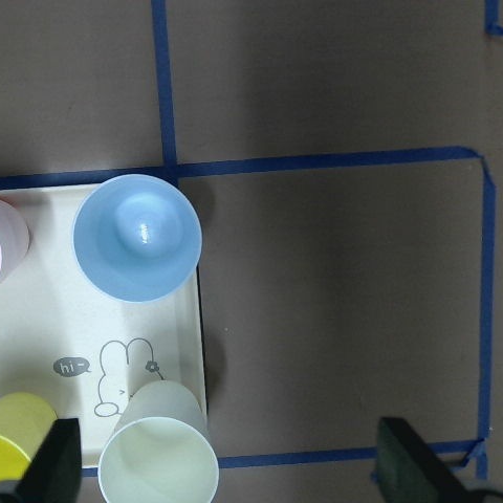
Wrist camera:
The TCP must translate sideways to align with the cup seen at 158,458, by 4.2 cm left.
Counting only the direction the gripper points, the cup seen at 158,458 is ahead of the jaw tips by 20.3 cm.
